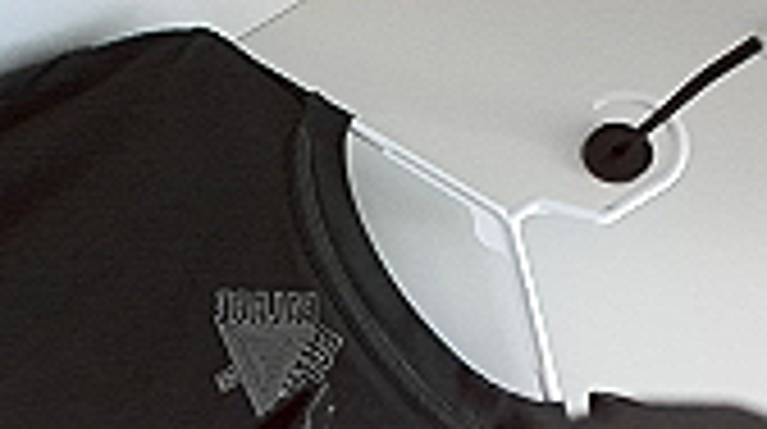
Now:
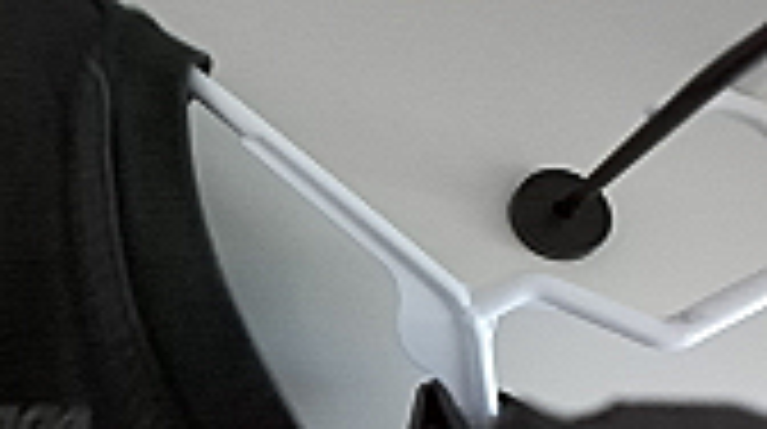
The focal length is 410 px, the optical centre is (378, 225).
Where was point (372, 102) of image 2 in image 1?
[492, 73]
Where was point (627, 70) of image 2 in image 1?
[680, 45]
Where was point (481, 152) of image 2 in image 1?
[567, 107]
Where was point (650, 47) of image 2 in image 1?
[701, 26]
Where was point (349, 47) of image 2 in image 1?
[476, 32]
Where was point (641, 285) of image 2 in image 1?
[670, 196]
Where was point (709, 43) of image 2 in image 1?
[750, 20]
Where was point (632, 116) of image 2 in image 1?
[678, 80]
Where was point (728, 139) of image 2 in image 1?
[750, 96]
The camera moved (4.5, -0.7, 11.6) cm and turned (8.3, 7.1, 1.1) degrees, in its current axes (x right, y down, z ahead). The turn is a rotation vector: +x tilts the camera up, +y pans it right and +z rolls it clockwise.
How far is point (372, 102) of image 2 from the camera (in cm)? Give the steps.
Match in image 1: (492, 73)
Lens distortion: small
With the camera's turn undone = (492, 73) rotated by (-8.3, -7.1, -1.1) degrees = (433, 139)
Parallax in x = 433 − 372 = 61 px
Pixels from centre = 433 − 378 = 55 px
Depth = (focal length × move right − pixels from centre × move ahead) / parallax = (410 × 4.5 − 55 × 11.6) / 61 = (1845 − 638) / 61 = 1207 / 61 = 19.8 cm
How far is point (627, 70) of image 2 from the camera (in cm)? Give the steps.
Match in image 1: (680, 45)
Lens distortion: small
With the camera's turn undone = (680, 45) rotated by (-8.3, -7.1, -1.1) degrees = (593, 118)
Parallax in y = 118 − 70 = 48 px
Pixels from centre = 118 − 225 = -107 px
Depth = (focal length × move down − pixels from centre × move ahead) / parallax = (410 × (-0.7) − (-107) × 11.6) / 48 = (-287 − (-1241.2)) / 48 = 954.2 / 48 = 19.9 cm
